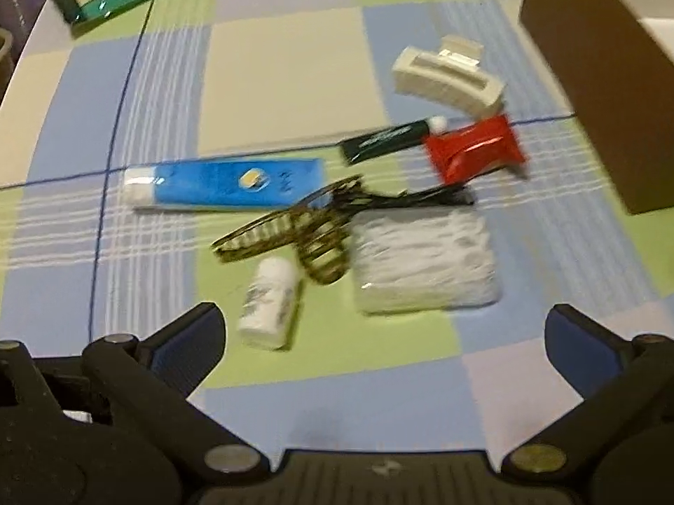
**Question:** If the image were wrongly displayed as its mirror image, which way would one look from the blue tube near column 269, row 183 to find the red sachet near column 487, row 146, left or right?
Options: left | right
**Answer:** left

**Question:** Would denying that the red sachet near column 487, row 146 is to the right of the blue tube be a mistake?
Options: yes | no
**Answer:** yes

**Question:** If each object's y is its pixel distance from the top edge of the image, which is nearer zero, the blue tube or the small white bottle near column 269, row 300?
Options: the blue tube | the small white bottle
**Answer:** the blue tube

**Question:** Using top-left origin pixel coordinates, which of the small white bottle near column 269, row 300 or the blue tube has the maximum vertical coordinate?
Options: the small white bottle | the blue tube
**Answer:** the small white bottle

